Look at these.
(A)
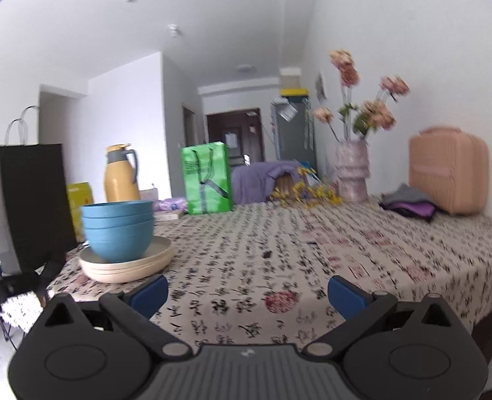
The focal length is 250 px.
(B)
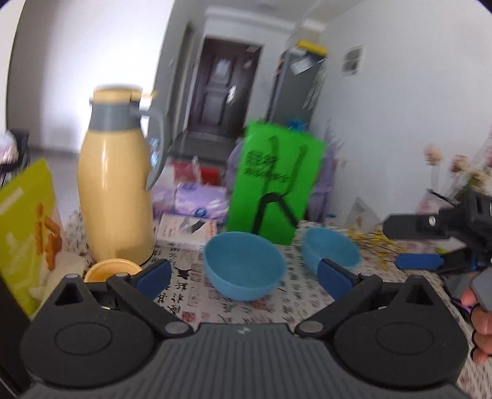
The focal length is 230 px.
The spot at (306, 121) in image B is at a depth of 2.98 metres.
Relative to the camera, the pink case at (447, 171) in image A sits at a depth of 0.53 metres.
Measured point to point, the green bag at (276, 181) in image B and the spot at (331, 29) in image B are 3.31 metres apart.
